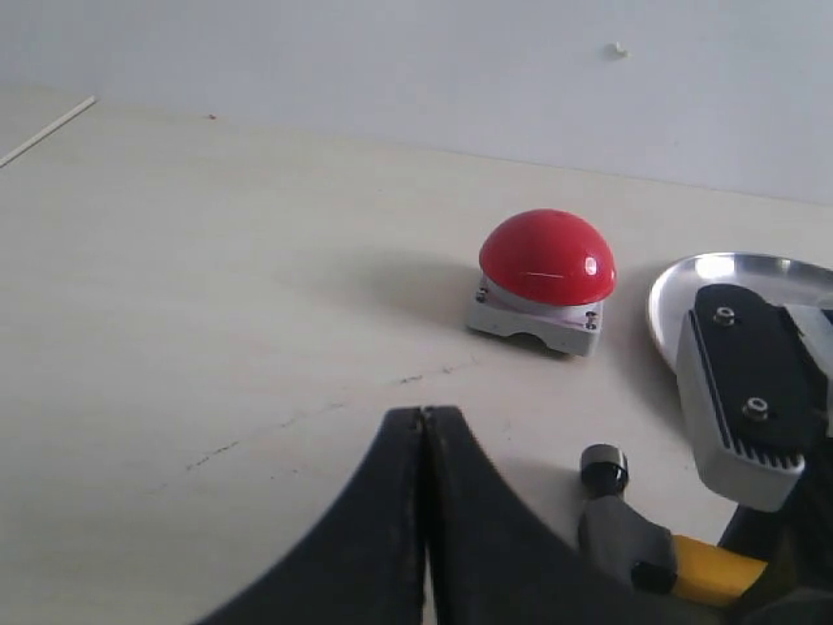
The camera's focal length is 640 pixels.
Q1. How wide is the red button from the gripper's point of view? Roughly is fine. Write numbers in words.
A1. eighty-seven millimetres

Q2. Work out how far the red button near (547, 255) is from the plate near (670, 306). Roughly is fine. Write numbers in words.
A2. one hundred thirty-two millimetres

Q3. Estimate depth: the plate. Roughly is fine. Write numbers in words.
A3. four hundred eighty millimetres

